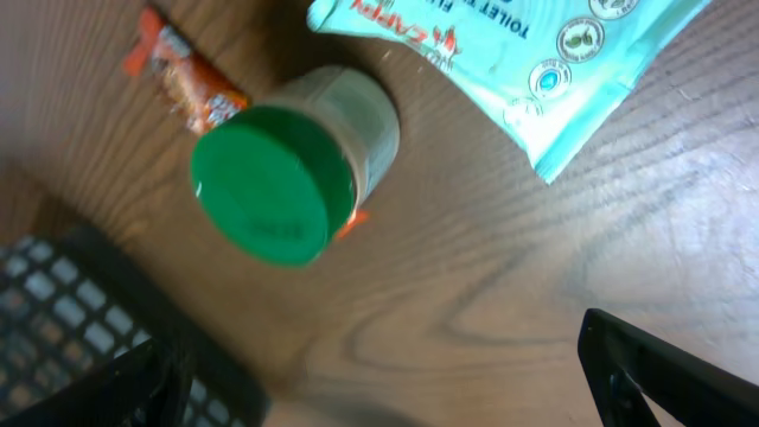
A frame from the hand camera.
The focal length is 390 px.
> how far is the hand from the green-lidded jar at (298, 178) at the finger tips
Roughly 74 mm.
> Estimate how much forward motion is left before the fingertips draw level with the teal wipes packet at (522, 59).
Approximately 77 mm.
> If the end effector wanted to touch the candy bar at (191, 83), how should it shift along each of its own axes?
That's 112 mm to the left, 46 mm up and 169 mm forward.
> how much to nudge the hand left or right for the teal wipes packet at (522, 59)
Roughly 52 mm to the right for the teal wipes packet at (522, 59).
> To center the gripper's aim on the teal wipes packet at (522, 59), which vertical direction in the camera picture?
In the picture, up.
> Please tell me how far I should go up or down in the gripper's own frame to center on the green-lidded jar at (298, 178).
The up/down offset of the green-lidded jar at (298, 178) from the tool axis, in gripper coordinates, is 23 mm up.
